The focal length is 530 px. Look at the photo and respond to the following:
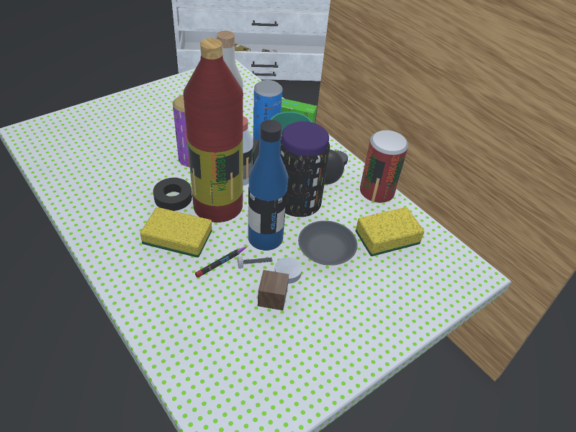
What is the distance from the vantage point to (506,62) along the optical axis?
107.7 centimetres

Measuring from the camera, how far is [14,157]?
1011mm

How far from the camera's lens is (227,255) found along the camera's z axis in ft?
2.828

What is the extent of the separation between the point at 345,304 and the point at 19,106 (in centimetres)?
198.3

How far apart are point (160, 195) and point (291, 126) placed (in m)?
0.263

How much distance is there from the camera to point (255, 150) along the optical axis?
100.4cm

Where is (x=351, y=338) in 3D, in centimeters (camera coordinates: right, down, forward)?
(9.2, 17.9, 78.0)

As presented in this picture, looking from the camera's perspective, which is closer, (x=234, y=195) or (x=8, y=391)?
(x=234, y=195)

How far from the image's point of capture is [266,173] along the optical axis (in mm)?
778

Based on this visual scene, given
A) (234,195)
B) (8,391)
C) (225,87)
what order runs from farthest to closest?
1. (8,391)
2. (234,195)
3. (225,87)

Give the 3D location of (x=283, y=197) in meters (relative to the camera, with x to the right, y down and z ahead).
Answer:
(-0.007, -0.028, 0.817)

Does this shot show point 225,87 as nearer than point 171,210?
Yes

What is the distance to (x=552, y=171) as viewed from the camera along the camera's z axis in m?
1.092

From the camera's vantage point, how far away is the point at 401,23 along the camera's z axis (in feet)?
4.121

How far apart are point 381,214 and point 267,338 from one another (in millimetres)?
298

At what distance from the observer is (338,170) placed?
0.972 meters

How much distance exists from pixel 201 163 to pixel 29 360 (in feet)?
3.182

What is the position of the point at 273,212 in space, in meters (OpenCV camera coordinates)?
(-0.022, -0.005, 0.826)

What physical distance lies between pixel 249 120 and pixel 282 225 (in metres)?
0.357

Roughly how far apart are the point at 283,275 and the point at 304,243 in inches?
4.10

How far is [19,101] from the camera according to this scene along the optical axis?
228.6 cm

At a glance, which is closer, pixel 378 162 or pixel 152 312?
pixel 152 312

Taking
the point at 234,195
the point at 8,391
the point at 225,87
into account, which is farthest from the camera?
the point at 8,391
